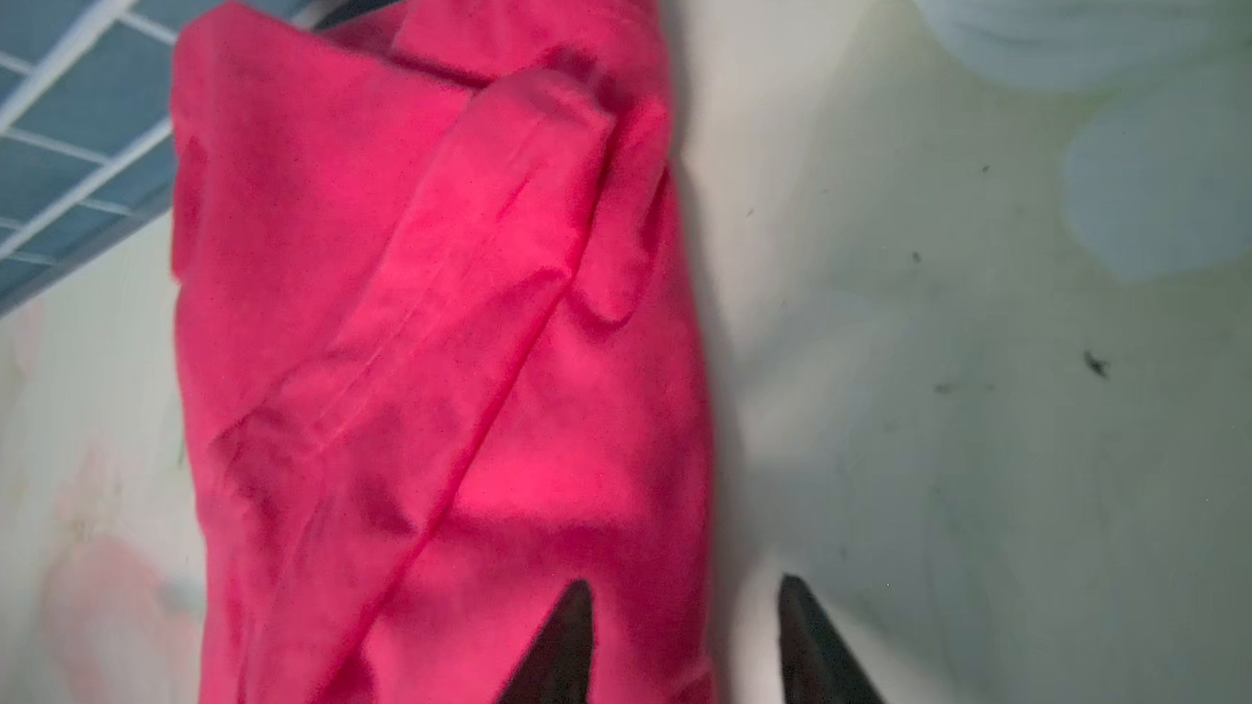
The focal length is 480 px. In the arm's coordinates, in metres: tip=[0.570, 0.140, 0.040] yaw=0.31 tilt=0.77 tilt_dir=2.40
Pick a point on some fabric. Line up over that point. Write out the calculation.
Fabric: pixel (441, 369)
Going straight down, the gripper lands at: (697, 579)
Error right in the image ≈ -0.066 m
Error up in the image ≈ 0.044 m
Image right, in the arm's axes = (cos(yaw), sin(yaw)) = (cos(0.31), sin(0.31)) = (0.952, 0.305)
Image up, in the arm's axes = (-sin(yaw), cos(yaw)) = (-0.305, 0.952)
Move = error right × image right + error up × image up = -0.066 × (0.952, 0.305) + 0.044 × (-0.305, 0.952) = (-0.076, 0.022) m
Goal = tip + move = (0.570, 0.140) + (-0.076, 0.022) = (0.494, 0.162) m
Distance to move = √((-0.076)² + 0.022²) = 0.079 m
Lined up before moving (within 0.02 m)? 0.079 ≥ 0.02, so no
